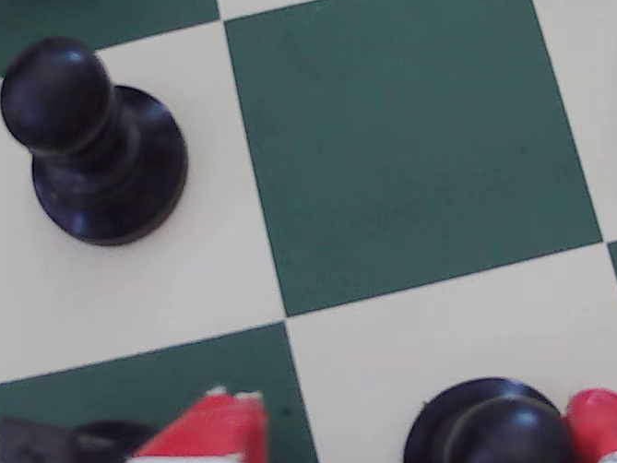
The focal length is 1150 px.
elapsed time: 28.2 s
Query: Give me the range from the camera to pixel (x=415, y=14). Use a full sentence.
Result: From where the picture was taken, pixel (x=415, y=14) is about 0.135 metres away.
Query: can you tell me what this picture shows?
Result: a close-up from above of a green and white chessboard with a few dark chess pieces and blurry red gripper tips at the bottom edge.
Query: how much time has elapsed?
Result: 28.2 s
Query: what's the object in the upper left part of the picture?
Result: a black chess pawn
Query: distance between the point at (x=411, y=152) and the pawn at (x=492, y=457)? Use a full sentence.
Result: The estimated distance from the pawn at (x=492, y=457) to the point at (x=411, y=152) is 0.043 metres.
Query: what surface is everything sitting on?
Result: a green and white checkered board
